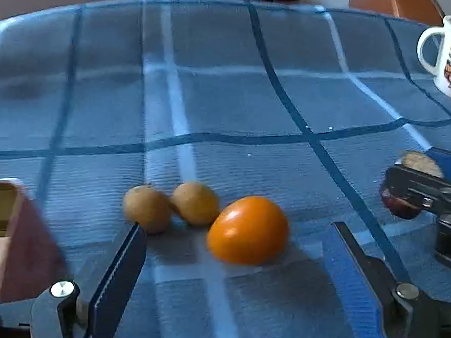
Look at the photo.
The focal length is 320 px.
From this photo, how wide is the orange at (250,230) in m?
Answer:
0.039 m
Need depth of the orange at (250,230) from the camera. Answer in m.
Answer:
0.142 m
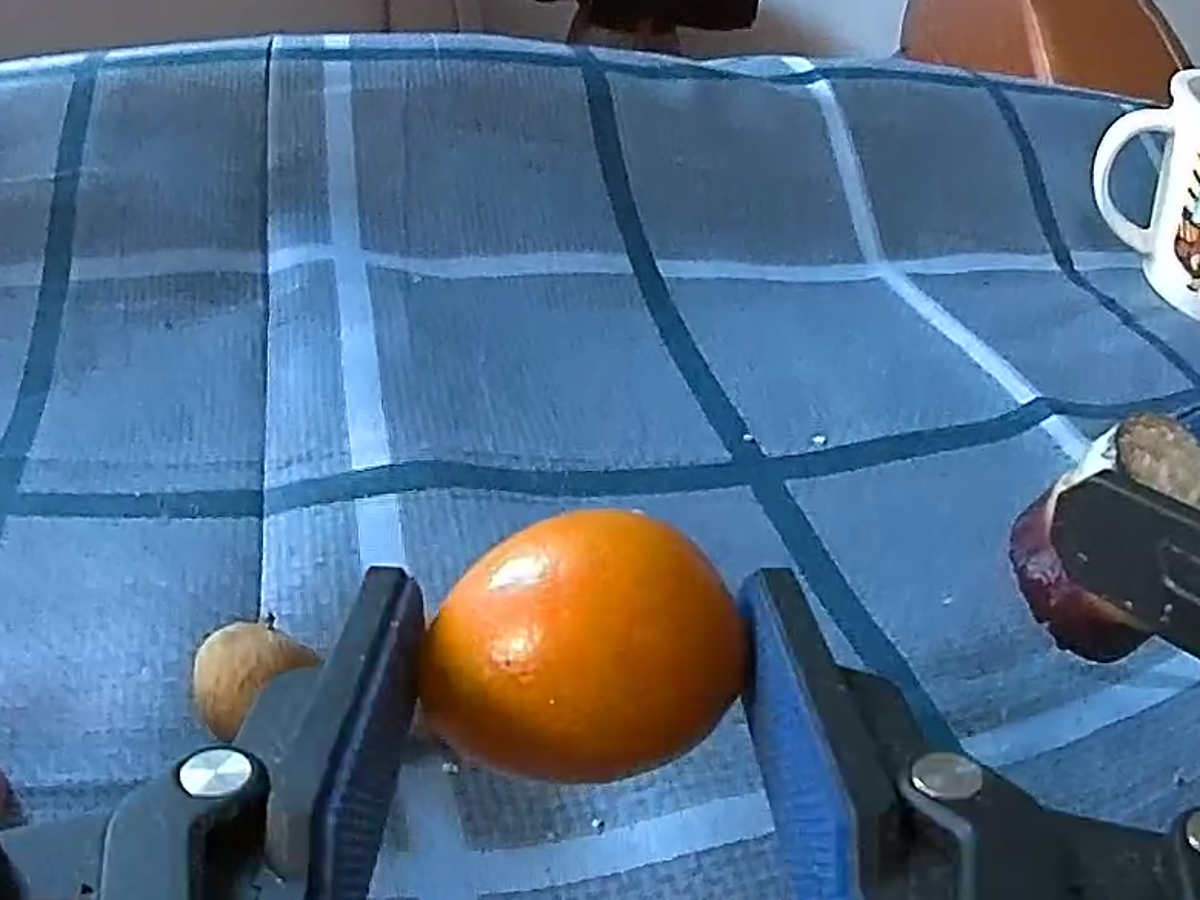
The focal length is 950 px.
Need depth of the orange at (591,645) from the camera. Answer in m.
Answer:
0.100 m
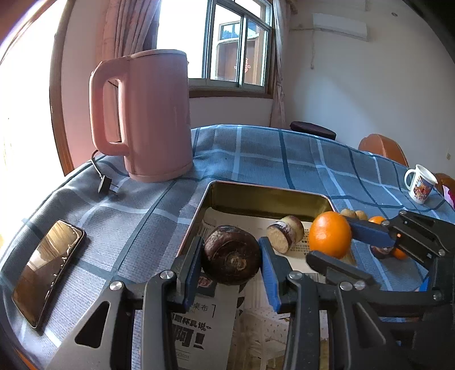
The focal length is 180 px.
Need depth of the tray at (228,326) from the camera. Answer in m.
Answer:
0.110 m
